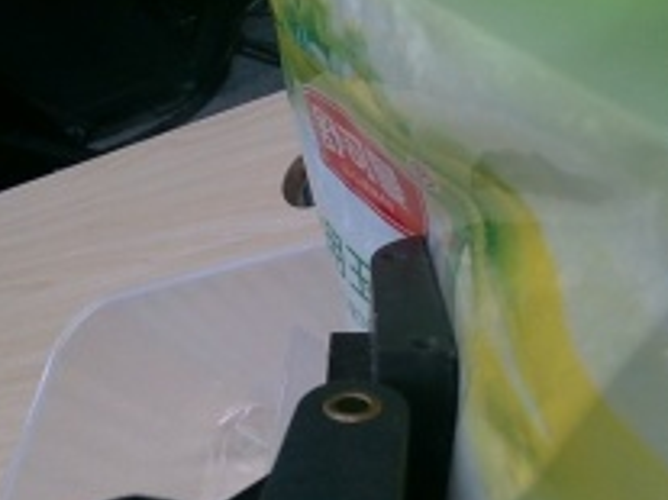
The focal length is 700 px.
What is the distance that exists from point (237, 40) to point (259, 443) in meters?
1.698

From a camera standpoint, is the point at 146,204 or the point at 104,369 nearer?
the point at 104,369

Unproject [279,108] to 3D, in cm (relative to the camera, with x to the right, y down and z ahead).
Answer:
(-3.5, -9.2, 45.7)

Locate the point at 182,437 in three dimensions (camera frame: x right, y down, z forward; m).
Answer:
(-0.066, 0.082, 0.312)

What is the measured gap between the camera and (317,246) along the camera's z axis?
229 mm

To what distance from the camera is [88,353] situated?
27.6 cm

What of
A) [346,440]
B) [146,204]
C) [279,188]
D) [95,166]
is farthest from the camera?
[95,166]

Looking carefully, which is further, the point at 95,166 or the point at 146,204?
the point at 95,166

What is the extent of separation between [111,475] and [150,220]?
0.217 meters

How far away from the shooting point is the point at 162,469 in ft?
0.983

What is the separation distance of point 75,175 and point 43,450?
1.085ft

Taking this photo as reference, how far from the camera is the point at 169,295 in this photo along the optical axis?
0.866ft

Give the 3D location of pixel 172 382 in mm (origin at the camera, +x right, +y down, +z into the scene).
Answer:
(-68, 56, 302)

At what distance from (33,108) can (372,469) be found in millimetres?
1813

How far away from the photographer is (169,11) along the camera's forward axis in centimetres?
170.7

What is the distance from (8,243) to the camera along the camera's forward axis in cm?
54.0

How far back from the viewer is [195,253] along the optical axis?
16.42 inches

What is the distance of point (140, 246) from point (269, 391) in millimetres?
181

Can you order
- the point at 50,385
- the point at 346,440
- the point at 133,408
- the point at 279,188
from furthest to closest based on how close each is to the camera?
the point at 279,188, the point at 133,408, the point at 50,385, the point at 346,440

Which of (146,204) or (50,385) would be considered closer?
(50,385)

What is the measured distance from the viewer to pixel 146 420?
0.976ft

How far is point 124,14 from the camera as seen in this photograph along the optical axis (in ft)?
5.261

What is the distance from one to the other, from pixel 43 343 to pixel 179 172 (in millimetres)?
138
